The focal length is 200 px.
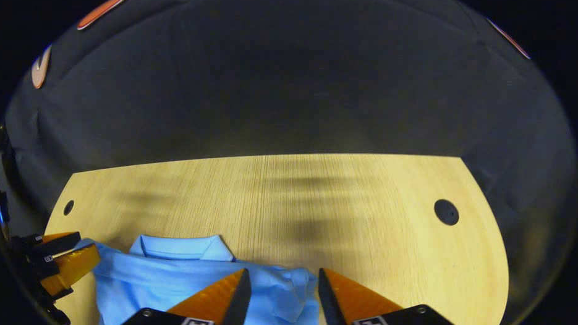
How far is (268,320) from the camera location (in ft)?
0.422

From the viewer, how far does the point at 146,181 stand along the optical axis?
29.8 centimetres

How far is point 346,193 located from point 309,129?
11.2cm

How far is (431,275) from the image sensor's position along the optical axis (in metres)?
0.153

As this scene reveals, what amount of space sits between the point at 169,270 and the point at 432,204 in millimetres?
376

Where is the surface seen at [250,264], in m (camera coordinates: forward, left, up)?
(0.185, 0.042, -0.124)

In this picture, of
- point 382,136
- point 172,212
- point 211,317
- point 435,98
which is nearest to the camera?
point 211,317

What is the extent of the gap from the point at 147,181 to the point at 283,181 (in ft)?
0.835

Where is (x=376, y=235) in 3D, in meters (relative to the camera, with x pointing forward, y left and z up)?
(0.208, -0.108, -0.097)

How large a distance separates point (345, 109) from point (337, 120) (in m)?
0.023

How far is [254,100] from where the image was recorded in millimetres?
231

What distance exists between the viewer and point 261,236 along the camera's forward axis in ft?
0.709

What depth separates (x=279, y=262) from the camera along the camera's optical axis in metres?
0.189

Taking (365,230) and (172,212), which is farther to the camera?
(172,212)

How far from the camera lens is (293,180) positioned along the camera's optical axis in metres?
0.286

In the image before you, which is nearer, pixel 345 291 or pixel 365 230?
pixel 345 291

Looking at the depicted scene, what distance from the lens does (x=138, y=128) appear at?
252 millimetres

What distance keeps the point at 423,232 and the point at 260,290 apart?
0.722ft

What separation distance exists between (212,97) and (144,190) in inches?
8.85

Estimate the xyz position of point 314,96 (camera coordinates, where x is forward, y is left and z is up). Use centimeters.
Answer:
(22.4, -3.1, 9.1)

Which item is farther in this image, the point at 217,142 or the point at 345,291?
the point at 217,142

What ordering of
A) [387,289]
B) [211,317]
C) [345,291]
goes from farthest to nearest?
[387,289]
[345,291]
[211,317]

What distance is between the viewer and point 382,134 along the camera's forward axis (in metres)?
0.272
